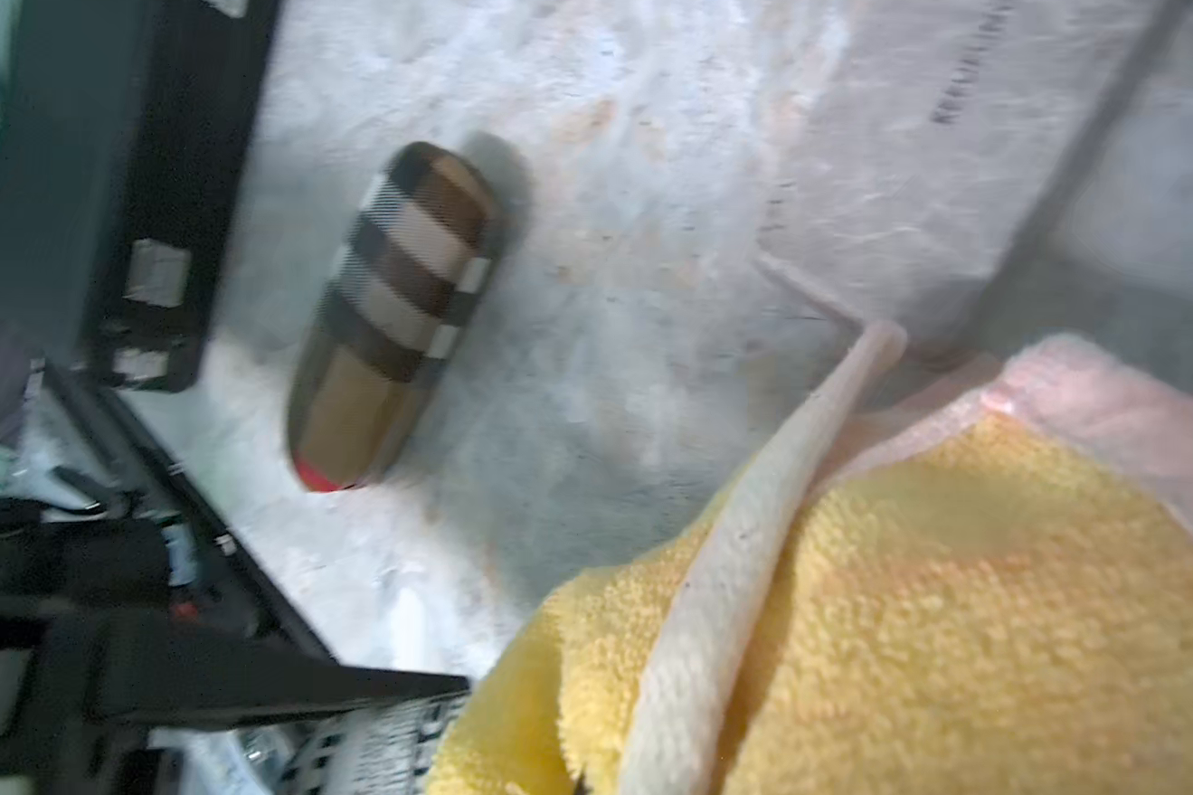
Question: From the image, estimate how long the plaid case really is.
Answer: approx. 15.6cm

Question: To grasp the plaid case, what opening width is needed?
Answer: approx. 6.0cm

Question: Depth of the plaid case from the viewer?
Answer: approx. 25.7cm

